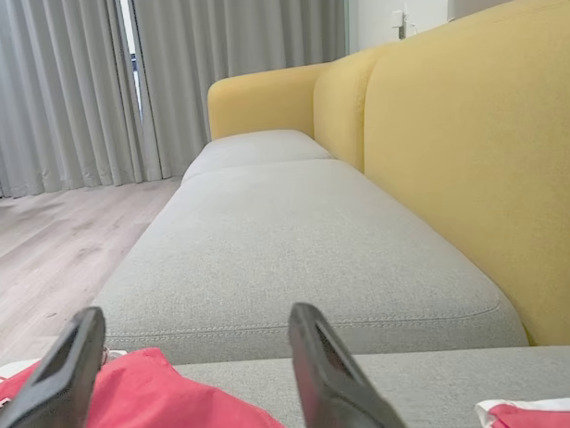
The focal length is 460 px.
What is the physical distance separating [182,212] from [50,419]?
925 mm

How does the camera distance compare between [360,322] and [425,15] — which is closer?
[360,322]

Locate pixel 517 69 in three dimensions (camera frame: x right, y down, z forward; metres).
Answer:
(0.280, -0.174, 0.653)

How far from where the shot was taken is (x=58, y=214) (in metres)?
2.736

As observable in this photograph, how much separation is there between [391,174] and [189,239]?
0.626 metres

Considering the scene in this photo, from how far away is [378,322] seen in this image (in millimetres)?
532

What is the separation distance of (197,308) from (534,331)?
15.65 inches

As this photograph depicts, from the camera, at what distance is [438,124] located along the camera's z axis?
91.3 centimetres

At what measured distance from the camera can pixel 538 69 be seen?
605mm

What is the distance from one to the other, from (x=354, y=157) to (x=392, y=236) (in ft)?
3.050

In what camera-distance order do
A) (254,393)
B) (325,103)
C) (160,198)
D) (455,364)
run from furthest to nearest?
1. (160,198)
2. (325,103)
3. (455,364)
4. (254,393)

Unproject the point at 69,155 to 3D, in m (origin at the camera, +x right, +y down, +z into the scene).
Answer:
(-1.735, -0.498, 3.558)

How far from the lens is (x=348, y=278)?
0.593 m

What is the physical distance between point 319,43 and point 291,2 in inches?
13.12

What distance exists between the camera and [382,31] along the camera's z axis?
98.60 inches

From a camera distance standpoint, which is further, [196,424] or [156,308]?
[156,308]

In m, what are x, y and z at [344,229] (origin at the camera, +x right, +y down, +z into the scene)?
(0.093, 0.027, 0.771)

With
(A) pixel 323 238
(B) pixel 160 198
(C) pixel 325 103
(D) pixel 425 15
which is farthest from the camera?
(B) pixel 160 198

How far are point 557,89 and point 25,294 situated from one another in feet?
5.223

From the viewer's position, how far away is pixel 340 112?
5.958ft

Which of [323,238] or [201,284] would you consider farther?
[323,238]

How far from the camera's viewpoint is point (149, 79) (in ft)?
11.456

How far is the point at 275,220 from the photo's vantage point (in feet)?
2.739
